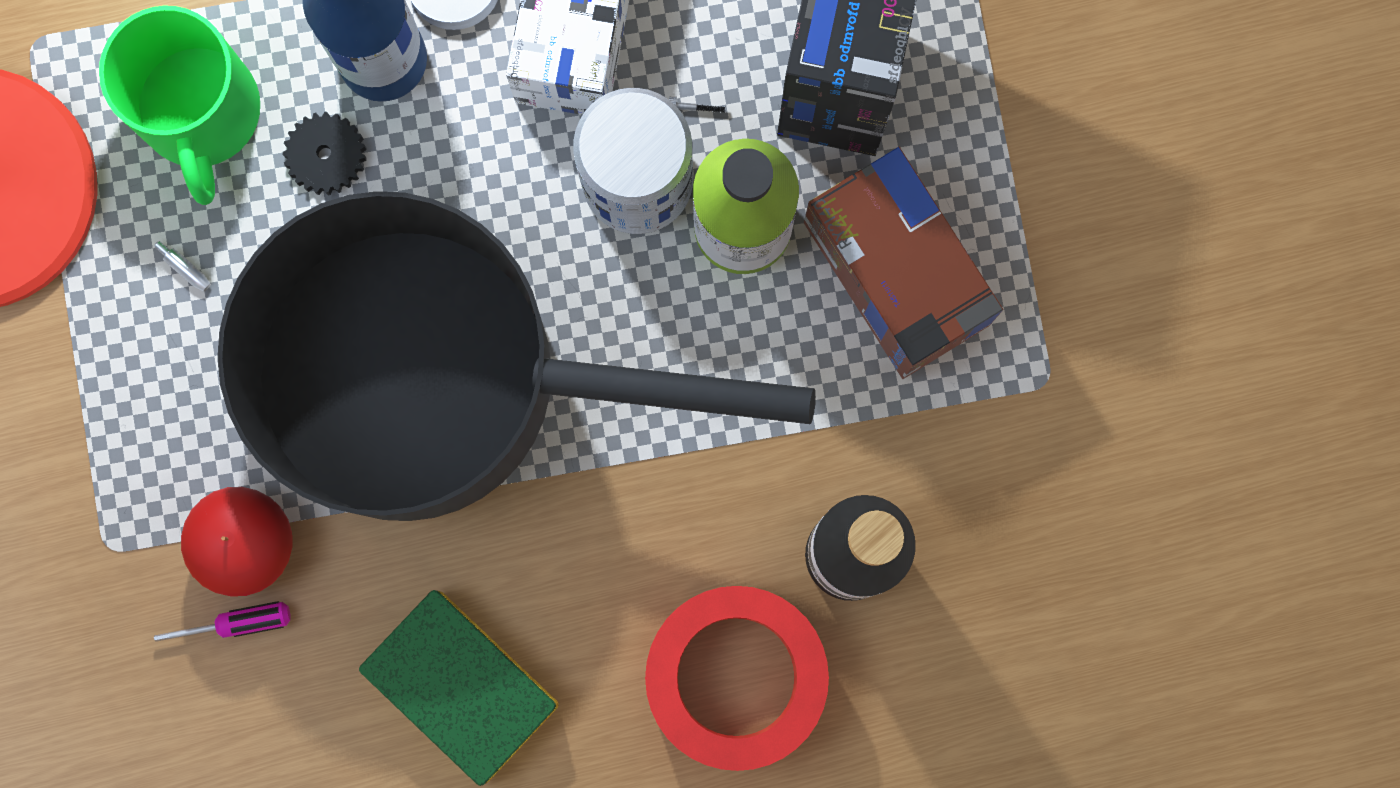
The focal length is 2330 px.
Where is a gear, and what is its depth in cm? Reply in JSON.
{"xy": [317, 140], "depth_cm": 154.4}
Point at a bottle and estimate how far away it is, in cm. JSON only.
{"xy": [744, 205], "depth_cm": 139.8}
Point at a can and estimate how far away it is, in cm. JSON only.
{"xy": [634, 160], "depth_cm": 144.1}
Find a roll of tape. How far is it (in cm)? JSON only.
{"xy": [799, 703], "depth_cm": 146.7}
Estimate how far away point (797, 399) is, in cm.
139.0
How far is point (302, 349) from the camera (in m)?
1.535
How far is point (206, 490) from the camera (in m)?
1.529
